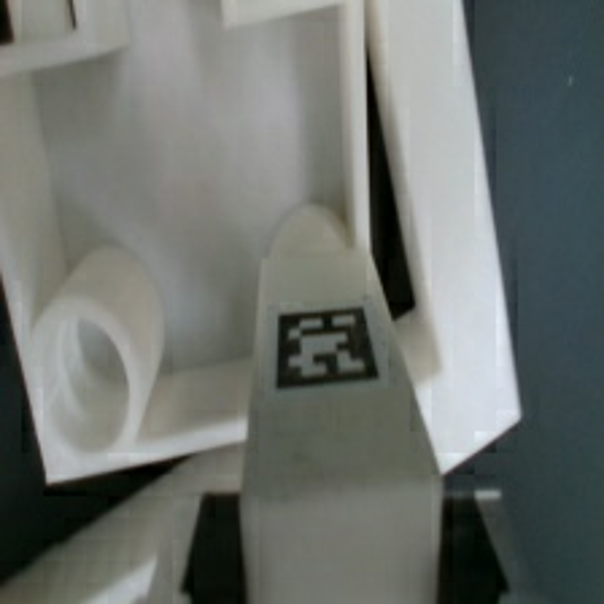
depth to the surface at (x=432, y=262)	12.2 centimeters
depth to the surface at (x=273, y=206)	14.4 centimeters
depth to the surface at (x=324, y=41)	13.5 centimeters
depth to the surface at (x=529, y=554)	17.7 centimeters
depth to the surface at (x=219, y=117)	13.8 centimeters
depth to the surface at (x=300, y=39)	13.4 centimeters
